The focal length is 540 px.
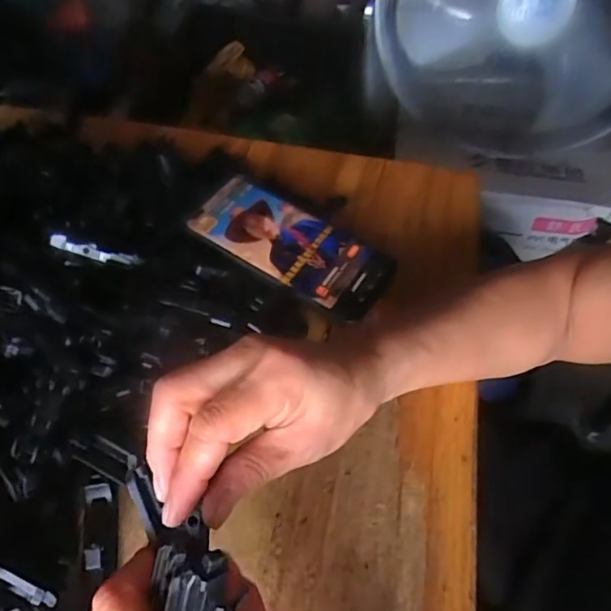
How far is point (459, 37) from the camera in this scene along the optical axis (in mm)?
827

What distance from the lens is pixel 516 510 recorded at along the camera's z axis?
44.6 centimetres

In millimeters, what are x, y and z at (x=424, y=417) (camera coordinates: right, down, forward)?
(76, 72, 353)

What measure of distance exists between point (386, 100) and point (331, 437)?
842mm

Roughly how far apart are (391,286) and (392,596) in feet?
0.696

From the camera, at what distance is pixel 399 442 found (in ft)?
1.125

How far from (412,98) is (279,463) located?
866 mm

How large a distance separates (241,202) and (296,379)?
9.85 inches

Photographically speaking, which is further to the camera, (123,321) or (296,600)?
(123,321)

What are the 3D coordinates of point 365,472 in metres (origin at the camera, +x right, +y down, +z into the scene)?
(0.036, 0.101, 0.330)

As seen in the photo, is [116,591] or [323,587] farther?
[323,587]

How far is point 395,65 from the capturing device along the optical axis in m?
0.884

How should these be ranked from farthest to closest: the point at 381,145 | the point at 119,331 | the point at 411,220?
the point at 381,145 → the point at 411,220 → the point at 119,331

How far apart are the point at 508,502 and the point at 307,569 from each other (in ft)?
0.738

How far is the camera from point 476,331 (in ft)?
1.084

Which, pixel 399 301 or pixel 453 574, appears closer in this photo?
pixel 453 574

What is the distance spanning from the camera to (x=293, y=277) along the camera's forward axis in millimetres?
408

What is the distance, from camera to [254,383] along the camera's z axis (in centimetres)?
22.6

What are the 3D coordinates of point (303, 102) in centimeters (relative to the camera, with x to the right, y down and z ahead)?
(-0.5, -41.8, 110.4)

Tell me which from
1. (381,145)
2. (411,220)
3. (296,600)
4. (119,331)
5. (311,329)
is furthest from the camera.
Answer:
(381,145)

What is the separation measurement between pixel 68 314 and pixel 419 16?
0.698m

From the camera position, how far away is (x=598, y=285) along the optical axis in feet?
1.103

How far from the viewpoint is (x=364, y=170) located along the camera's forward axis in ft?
1.667
